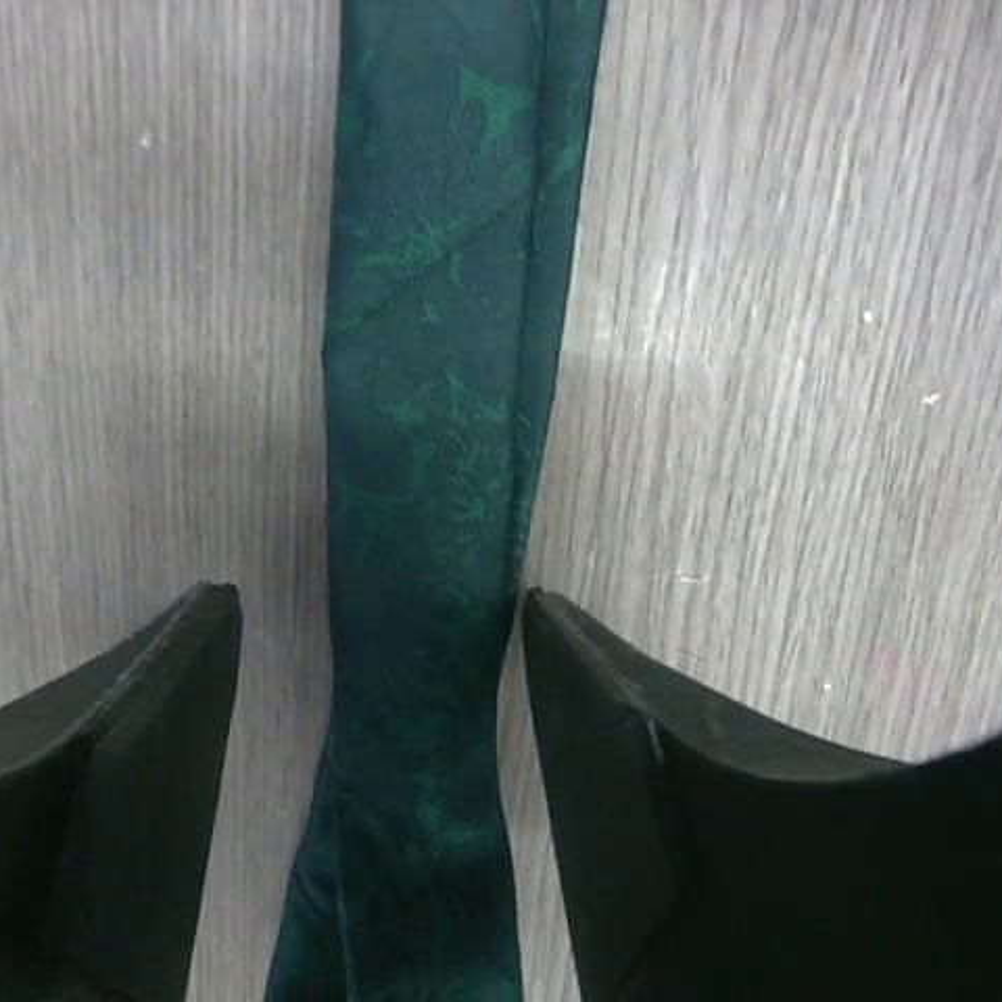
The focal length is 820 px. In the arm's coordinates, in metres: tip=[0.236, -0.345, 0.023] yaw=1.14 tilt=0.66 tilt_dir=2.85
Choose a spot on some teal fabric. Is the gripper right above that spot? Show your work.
Teal fabric: pixel (464, 113)
Going straight down, the gripper lands at: (380, 605)
Gap right in the picture ~ 0.014 m
Gap up in the picture ~ 0.081 m
Picture right, in the arm's axes = (cos(yaw), sin(yaw)) = (cos(1.14), sin(1.14)) = (0.418, 0.909)
Picture up, in the arm's axes = (-sin(yaw), cos(yaw)) = (-0.909, 0.418)
Move = gap right * picture right + gap up * picture up = 0.014 * (0.418, 0.909) + 0.081 * (-0.909, 0.418) = (-0.068, 0.047) m
Target = tip + move = (0.236, -0.345) + (-0.068, 0.047) = (0.168, -0.298) m
Distance to move = sqrt((-0.068)**2 + 0.047**2) = 0.083 m
Lined up (within 0.02 m)? 0.083 >= 0.02, so no
